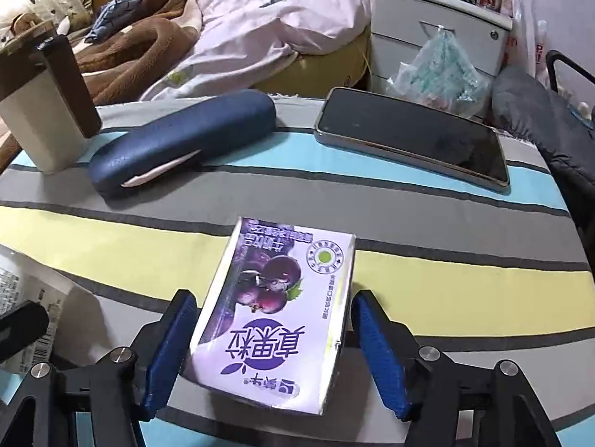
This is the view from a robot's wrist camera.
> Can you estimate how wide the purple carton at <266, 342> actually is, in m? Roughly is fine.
~0.05 meters.
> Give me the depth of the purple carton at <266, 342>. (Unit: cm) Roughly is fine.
~9 centimeters.
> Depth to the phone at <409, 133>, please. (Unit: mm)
~208 millimeters.
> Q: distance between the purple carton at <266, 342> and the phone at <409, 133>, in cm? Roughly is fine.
~19 centimeters.
